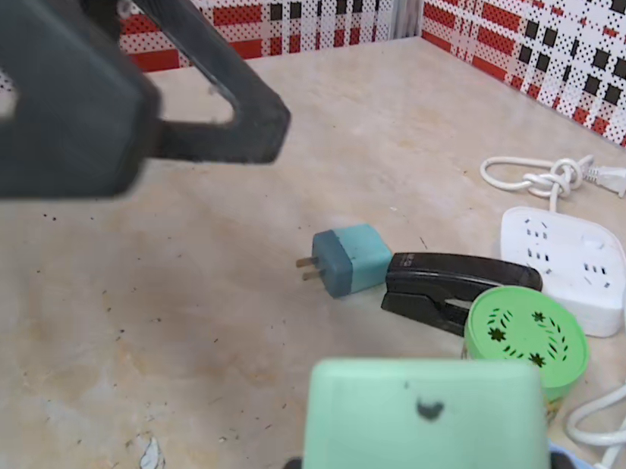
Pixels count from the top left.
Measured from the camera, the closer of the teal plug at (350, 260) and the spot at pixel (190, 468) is the spot at pixel (190, 468).
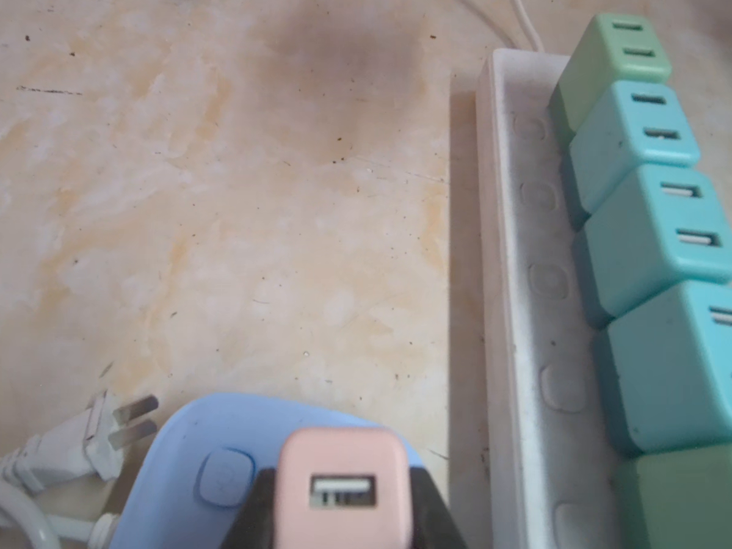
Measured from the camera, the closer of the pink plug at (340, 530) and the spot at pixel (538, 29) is the pink plug at (340, 530).
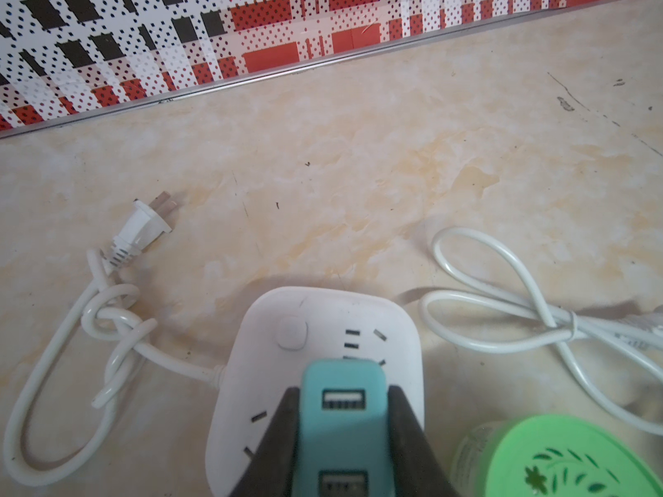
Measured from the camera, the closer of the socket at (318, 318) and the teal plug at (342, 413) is the teal plug.
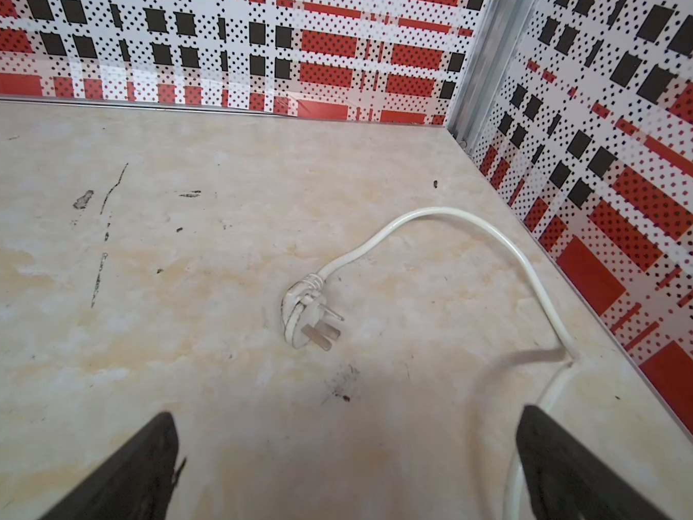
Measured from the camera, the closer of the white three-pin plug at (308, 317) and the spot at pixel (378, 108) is the white three-pin plug at (308, 317).
